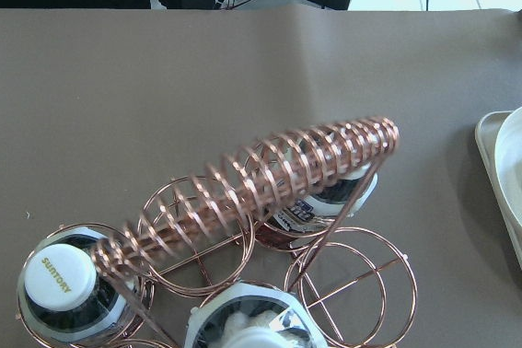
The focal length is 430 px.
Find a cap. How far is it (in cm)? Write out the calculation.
Pixel: (60, 273)
Endpoints: (26, 266), (93, 288)
Apparent span = √((93 − 26)² + (288 − 266)²) = 71 px
Physical span ≈ 3.9 cm
Depth = focal length × physical span / apparent span = 430 × 3.9 / 71 = 23.6 cm
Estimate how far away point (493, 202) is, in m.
0.465
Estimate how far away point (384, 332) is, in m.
0.404
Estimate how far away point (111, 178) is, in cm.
44.8
